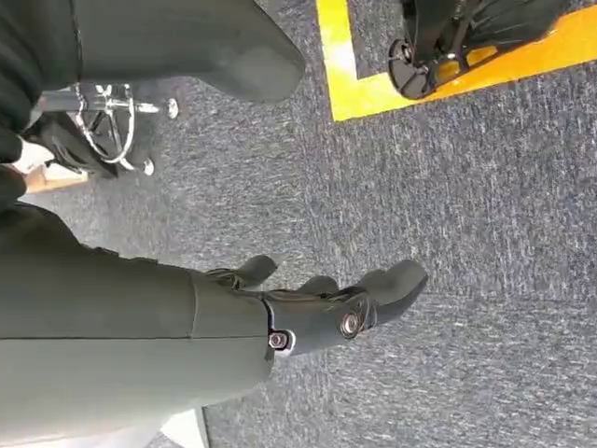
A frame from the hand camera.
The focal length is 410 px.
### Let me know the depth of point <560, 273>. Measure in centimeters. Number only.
54.1

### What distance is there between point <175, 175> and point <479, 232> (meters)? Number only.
0.794

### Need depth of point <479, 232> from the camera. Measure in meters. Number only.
0.603

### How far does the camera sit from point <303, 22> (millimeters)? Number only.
742

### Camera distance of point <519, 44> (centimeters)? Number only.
50.8

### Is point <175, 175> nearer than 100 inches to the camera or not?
Yes

